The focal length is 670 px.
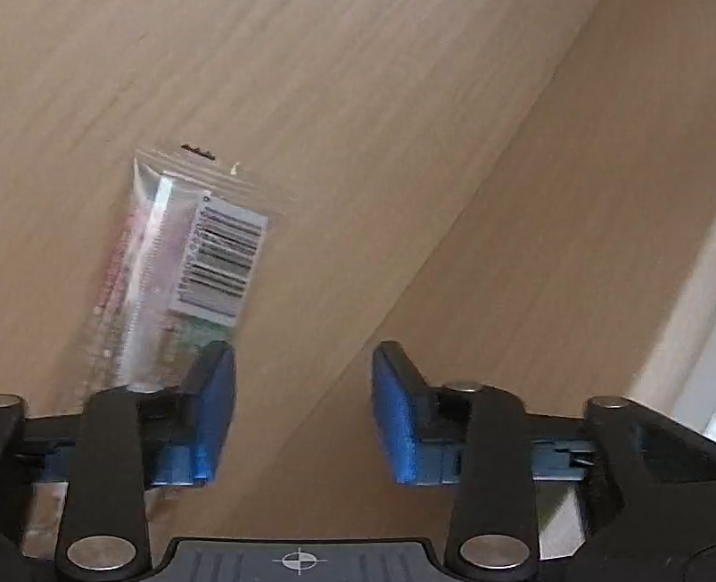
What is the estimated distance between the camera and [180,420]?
3.97 inches

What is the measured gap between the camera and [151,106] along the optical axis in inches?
6.08

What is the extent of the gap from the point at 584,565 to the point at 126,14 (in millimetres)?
151

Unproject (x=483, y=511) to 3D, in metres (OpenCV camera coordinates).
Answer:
(0.015, 0.025, 0.073)

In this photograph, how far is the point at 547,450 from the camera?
92mm

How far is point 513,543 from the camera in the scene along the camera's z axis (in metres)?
0.067

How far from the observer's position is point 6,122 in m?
0.138

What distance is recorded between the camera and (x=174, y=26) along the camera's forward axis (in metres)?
0.153

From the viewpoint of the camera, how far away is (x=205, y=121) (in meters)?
0.162

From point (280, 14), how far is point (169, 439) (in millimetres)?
118

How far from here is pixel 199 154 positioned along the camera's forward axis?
16.2 cm

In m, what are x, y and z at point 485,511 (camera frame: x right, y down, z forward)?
(0.015, 0.025, 0.073)

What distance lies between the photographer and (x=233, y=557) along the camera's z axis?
6.4 centimetres

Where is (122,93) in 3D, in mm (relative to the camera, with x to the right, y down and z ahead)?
(-57, -47, 150)
